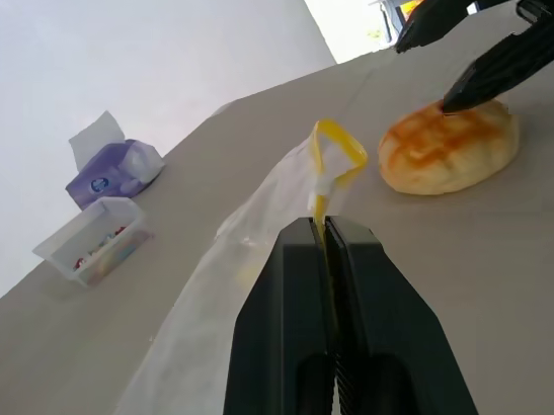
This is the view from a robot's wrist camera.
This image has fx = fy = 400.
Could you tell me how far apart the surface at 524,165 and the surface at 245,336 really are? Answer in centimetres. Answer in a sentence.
Going straight from the surface at 524,165 to the surface at 245,336 covers 23.4 centimeters.
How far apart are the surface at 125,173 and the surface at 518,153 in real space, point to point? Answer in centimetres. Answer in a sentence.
From the surface at 125,173 to the surface at 518,153 it is 53.9 centimeters.
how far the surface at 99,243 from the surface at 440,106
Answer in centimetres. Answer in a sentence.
As the crow flies, the surface at 99,243 to the surface at 440,106 is 42.3 centimeters.
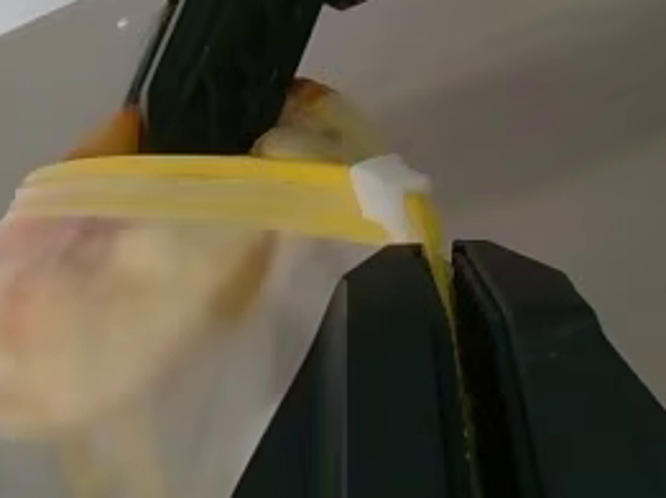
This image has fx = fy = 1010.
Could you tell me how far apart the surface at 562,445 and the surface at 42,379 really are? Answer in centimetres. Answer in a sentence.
Going straight from the surface at 562,445 to the surface at 42,379 covers 8.5 centimeters.
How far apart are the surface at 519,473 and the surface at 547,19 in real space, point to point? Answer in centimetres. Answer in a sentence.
From the surface at 519,473 to the surface at 547,19 it is 28.2 centimeters.
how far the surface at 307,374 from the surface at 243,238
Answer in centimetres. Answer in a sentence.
As the crow flies, the surface at 307,374 to the surface at 243,238 is 5.3 centimeters.
